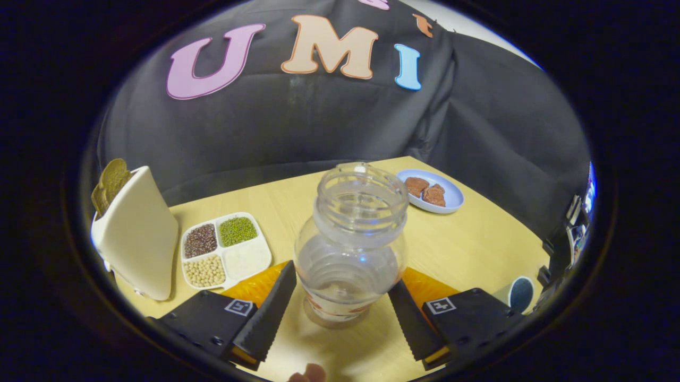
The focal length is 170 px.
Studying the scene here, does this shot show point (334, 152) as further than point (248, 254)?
Yes

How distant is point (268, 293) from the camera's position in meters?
0.09

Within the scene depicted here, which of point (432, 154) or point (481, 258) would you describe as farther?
point (432, 154)

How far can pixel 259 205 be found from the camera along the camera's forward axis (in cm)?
30.5

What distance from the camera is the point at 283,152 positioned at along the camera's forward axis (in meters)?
0.49

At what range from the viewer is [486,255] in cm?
24.1

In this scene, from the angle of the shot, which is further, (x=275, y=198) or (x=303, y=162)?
(x=303, y=162)

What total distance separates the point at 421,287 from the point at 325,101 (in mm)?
565

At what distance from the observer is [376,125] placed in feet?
2.00

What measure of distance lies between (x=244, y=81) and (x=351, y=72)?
1.118ft

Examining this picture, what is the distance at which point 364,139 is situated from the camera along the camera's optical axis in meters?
0.62

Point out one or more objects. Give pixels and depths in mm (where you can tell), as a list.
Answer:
- cup (518,295)
- white toaster (138,233)
- orange sheet (254,286): 92 mm
- wooden table (478,250): 258 mm

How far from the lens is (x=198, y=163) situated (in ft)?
1.16

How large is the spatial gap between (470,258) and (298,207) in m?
0.34

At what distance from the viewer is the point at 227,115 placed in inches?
13.17

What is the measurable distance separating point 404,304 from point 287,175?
0.53 meters

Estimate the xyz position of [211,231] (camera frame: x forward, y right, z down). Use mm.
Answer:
(213, -213, 62)

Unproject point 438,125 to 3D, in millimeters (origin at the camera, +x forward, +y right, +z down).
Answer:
(785, 517, -459)
